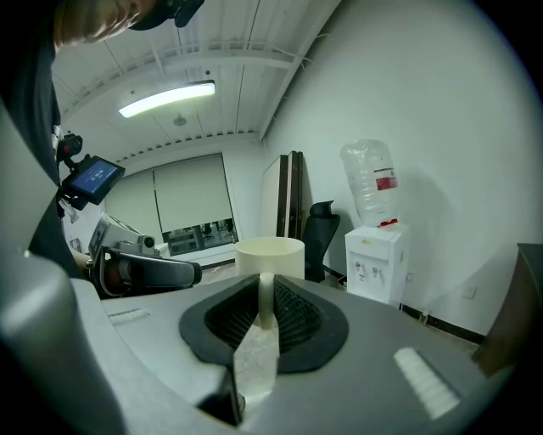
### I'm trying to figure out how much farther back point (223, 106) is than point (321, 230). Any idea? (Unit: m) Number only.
0.54

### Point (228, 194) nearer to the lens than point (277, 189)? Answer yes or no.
No.

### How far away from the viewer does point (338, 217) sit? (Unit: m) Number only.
1.00

